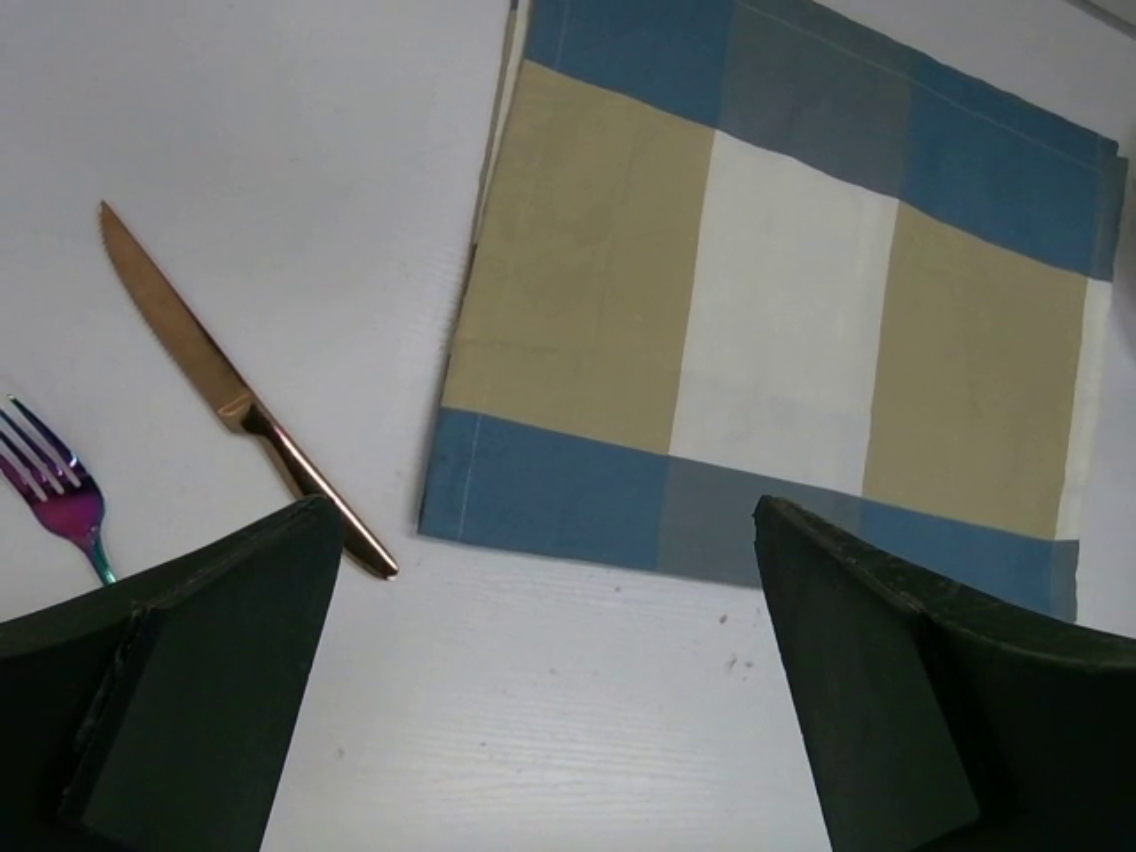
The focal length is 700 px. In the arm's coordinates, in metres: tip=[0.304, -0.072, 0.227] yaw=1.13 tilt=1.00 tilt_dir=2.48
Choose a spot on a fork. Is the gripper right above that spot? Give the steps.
Fork: at (57, 487)
Where the gripper would land: (427, 497)
Error right in the picture ~ -0.160 m
Error up in the picture ~ 0.006 m
Picture right, in the arm's axes = (cos(yaw), sin(yaw)) = (cos(1.13), sin(1.13)) = (0.427, 0.904)
Picture up, in the arm's axes = (-sin(yaw), cos(yaw)) = (-0.904, 0.427)
Move = error right * picture right + error up * picture up = -0.160 * (0.427, 0.904) + 0.006 * (-0.904, 0.427) = (-0.074, -0.142) m
Goal = tip + move = (0.304, -0.072) + (-0.074, -0.142) = (0.230, -0.214) m
Distance to move = sqrt((-0.074)**2 + (-0.142)**2) = 0.160 m
Lined up (within 0.02 m)? 0.160 >= 0.02, so no
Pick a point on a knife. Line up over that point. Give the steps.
Knife: at (167, 315)
Where the gripper would land: (427, 497)
Error right in the picture ~ -0.119 m
Error up in the picture ~ 0.085 m
Picture right, in the arm's axes = (cos(yaw), sin(yaw)) = (cos(1.13), sin(1.13)) = (0.427, 0.904)
Picture up, in the arm's axes = (-sin(yaw), cos(yaw)) = (-0.904, 0.427)
Move = error right * picture right + error up * picture up = -0.119 * (0.427, 0.904) + 0.085 * (-0.904, 0.427) = (-0.128, -0.071) m
Goal = tip + move = (0.304, -0.072) + (-0.128, -0.071) = (0.176, -0.143) m
Distance to move = sqrt((-0.128)**2 + (-0.071)**2) = 0.146 m
Lined up to begin with (within 0.02 m)? 0.146 >= 0.02, so no
